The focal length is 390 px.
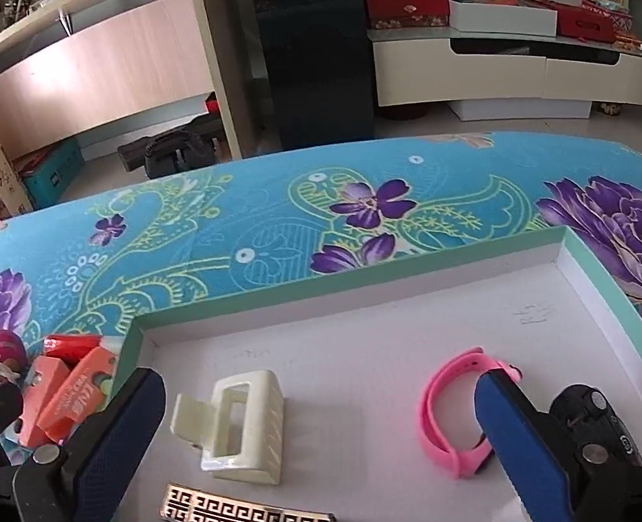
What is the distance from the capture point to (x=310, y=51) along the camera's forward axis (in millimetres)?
1055

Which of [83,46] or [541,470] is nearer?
[541,470]

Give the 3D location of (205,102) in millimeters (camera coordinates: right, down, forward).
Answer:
(-440, -605, 1346)

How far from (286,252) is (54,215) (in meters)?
0.32

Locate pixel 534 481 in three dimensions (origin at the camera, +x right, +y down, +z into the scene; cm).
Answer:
(4.9, 5.0, 6.8)

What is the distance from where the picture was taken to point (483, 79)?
3.779ft

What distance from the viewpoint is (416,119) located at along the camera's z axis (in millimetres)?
1355

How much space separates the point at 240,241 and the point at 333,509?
20.5cm

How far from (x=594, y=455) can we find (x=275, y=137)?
1432 millimetres

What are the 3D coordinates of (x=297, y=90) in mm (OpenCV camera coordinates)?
(-73, -539, 1142)

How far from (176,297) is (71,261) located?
0.461 ft

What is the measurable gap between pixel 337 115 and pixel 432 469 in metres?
1.19

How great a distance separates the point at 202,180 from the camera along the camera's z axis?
36.5 centimetres

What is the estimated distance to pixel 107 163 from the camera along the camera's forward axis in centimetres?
150.3

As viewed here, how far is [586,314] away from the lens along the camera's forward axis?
0.20 m

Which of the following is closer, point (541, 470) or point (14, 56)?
point (541, 470)

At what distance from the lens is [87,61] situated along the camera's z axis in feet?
3.63

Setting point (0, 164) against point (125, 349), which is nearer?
point (125, 349)

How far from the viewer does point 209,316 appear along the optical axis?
227mm

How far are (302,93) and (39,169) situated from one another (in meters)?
1.11

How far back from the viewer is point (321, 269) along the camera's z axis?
267 mm

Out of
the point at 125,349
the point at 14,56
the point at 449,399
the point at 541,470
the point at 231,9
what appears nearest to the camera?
the point at 541,470

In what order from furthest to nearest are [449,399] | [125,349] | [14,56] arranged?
1. [14,56]
2. [125,349]
3. [449,399]
